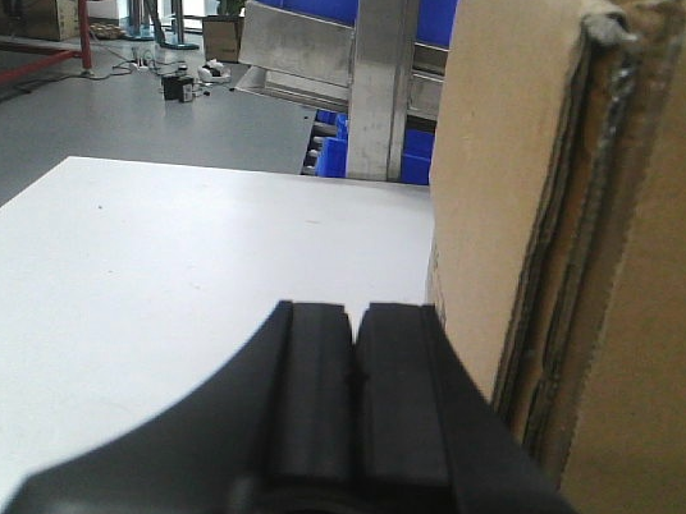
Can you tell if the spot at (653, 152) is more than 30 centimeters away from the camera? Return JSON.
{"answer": false}

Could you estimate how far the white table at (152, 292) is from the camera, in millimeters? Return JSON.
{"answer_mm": 486}

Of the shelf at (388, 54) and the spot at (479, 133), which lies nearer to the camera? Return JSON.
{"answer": "spot at (479, 133)"}

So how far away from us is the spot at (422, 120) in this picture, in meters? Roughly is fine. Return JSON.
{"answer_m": 0.73}

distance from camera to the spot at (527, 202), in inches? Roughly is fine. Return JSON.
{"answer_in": 6}

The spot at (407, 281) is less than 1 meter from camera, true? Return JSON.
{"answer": true}

